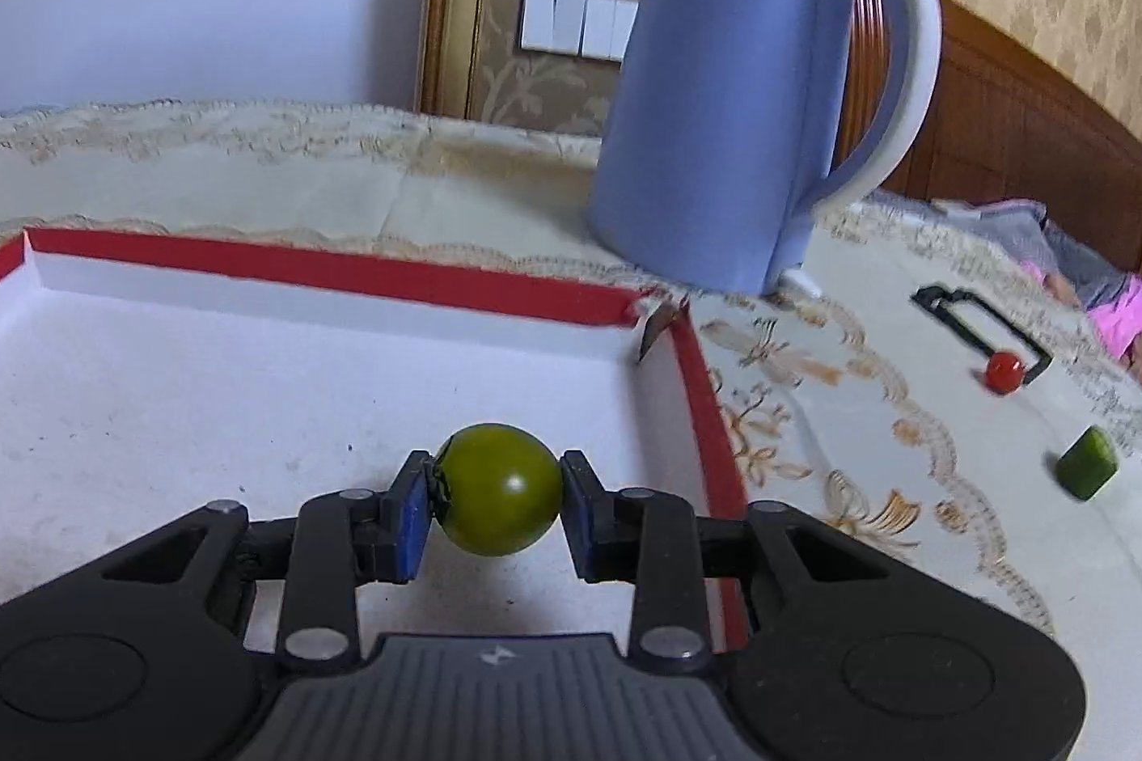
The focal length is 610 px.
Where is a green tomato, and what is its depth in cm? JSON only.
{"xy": [495, 481], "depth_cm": 12.6}
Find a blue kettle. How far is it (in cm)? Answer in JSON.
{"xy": [711, 185], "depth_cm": 30.8}
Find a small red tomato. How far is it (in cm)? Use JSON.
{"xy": [1003, 375], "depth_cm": 27.1}
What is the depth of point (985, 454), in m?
0.23
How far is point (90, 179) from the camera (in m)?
0.38
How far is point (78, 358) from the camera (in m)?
0.21
